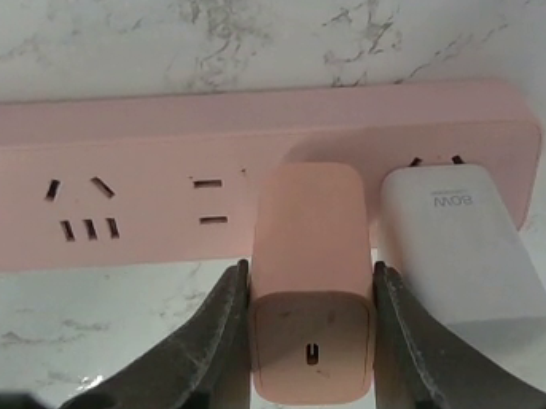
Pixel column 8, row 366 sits 0.26 metres from the camera.
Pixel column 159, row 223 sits 0.18 metres from the camera.
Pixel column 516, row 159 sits 0.17 metres from the camera.
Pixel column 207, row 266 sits 0.23 metres from the camera.
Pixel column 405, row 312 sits 0.11 metres from the camera.
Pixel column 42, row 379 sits 0.26 metres from the camera.
